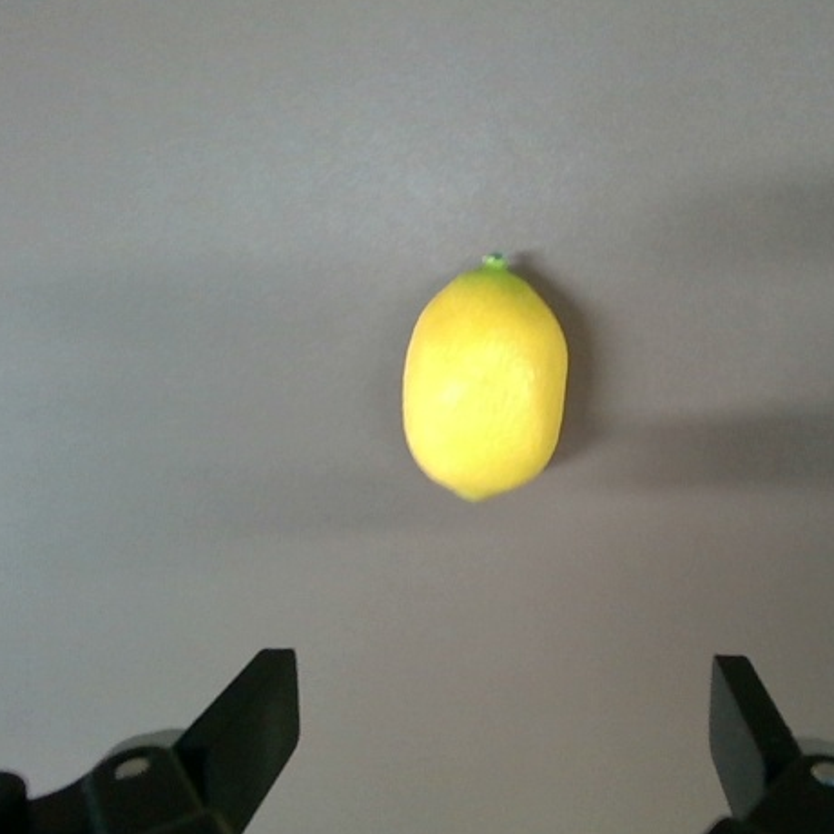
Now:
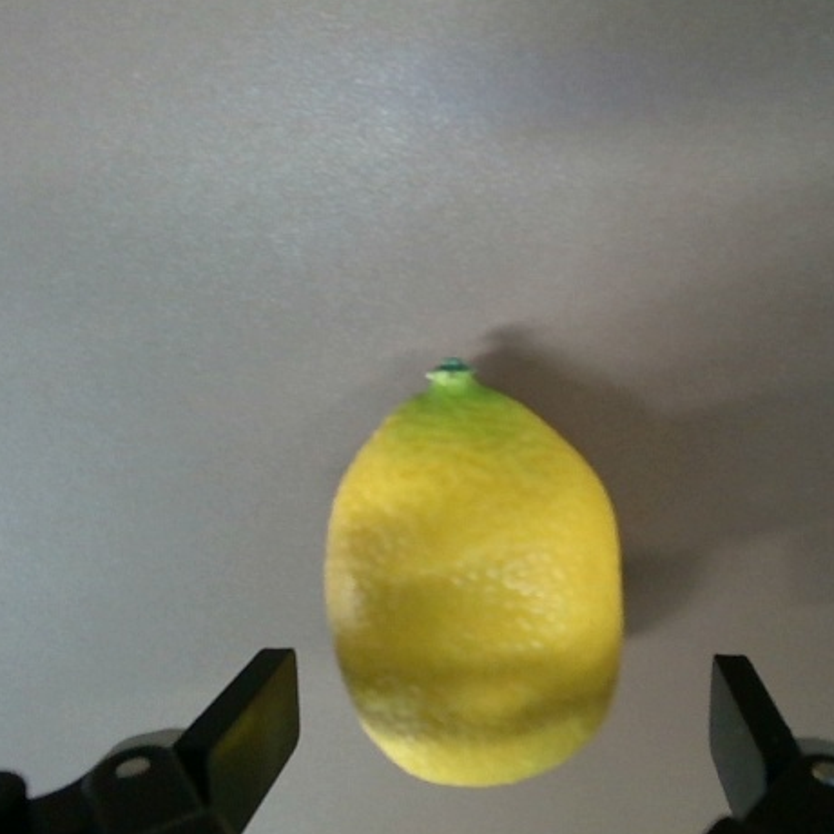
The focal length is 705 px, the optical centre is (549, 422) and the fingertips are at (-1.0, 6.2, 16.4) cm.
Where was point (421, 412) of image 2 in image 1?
[474, 278]
